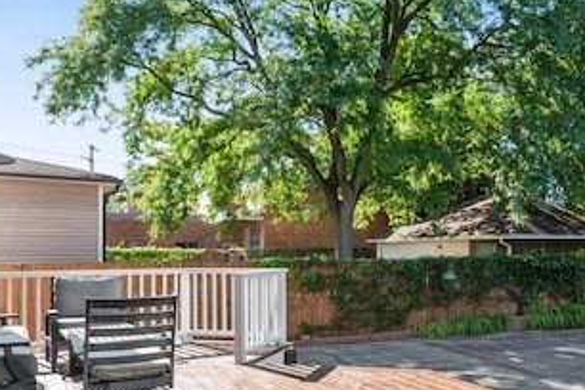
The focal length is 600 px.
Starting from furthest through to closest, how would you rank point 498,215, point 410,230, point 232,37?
point 410,230 > point 498,215 > point 232,37

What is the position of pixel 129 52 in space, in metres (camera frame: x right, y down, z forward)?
(-2.68, -2.36, 10.88)

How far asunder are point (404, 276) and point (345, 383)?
446 cm

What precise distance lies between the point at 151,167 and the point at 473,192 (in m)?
10.8

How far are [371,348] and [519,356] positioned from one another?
2.05 m

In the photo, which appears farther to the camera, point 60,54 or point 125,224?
point 125,224

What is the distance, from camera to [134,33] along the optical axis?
10736 millimetres

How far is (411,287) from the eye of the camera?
10080 millimetres

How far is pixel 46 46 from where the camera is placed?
1205 cm

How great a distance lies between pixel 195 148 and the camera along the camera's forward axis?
12800mm

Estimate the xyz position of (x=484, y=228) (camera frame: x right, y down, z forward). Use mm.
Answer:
(4989, 869, 15118)

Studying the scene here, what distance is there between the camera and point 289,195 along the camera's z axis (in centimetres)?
1426

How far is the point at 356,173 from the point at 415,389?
253 inches

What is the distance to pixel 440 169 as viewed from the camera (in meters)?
10.8

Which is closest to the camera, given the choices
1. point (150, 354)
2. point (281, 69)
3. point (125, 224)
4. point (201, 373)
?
point (150, 354)

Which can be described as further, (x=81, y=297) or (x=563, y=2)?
(x=563, y=2)

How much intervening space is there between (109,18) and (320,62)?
11.9 feet

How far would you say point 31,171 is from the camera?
14.4m

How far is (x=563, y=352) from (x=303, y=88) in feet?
18.3

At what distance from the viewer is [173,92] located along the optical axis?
39.9ft

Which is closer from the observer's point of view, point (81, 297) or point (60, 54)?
point (81, 297)

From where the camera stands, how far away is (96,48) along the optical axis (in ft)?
35.5

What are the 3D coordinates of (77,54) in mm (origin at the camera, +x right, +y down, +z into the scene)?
(-3589, -2351, 11128)
